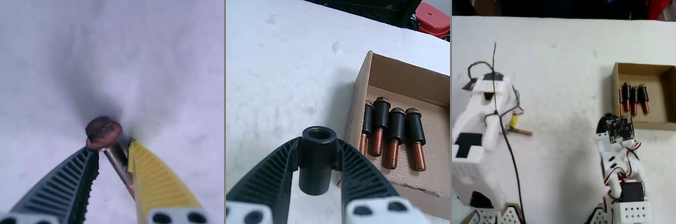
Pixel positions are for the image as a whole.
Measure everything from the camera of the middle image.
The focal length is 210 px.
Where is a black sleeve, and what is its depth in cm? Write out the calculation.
Pixel: (314, 176)
Edge pixels: (319, 126), (319, 194)
Size in pixels = 194 - 126 = 68 px
True size: about 4.4 cm
Distance = focal length * true size / size in pixels = 210 * 4.4 / 68 = 13.6 cm
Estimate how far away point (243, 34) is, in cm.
30.8
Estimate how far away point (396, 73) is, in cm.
26.5
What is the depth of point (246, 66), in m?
0.268
